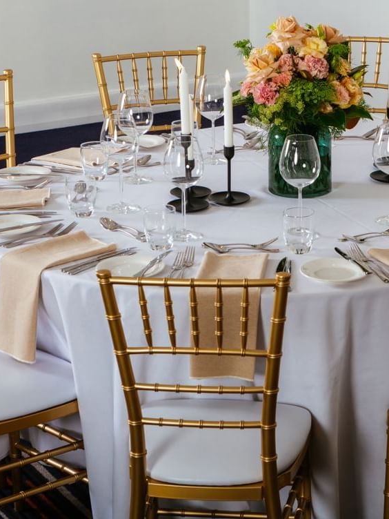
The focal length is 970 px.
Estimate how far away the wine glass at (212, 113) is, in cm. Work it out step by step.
Opposite edges: (209, 79), (209, 163)
Actual size across the line of sight ≈ 27.4 cm
Size in the image = 163 − 79 = 84 px
Distance from the camera = focal length × actual size ÷ size in the image = 970 × 27.4 ÷ 84 = 316.4 cm
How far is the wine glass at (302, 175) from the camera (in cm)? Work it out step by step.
Opposite edges: (299, 134), (299, 208)
Actual size across the line of sight ≈ 19.4 cm
Size in the image = 208 − 134 = 74 px
Distance from the camera = focal length × actual size ÷ size in the image = 970 × 19.4 ÷ 74 = 254.3 cm
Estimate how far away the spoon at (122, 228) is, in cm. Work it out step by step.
Opposite edges: (99, 220), (146, 239)
Actual size across the line of sight ≈ 14.0 cm
Size in the image = √((146 − 99)² + (239 − 220)²) = 51 px
Distance from the camera = focal length × actual size ÷ size in the image = 970 × 14.0 ÷ 51 = 266.3 cm
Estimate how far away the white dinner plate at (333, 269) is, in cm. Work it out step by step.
Opposite edges: (300, 271), (364, 271)
Actual size across the line of sight ≈ 15.6 cm
Size in the image = 364 − 300 = 64 px
Distance from the camera = focal length × actual size ÷ size in the image = 970 × 15.6 ÷ 64 = 236.4 cm
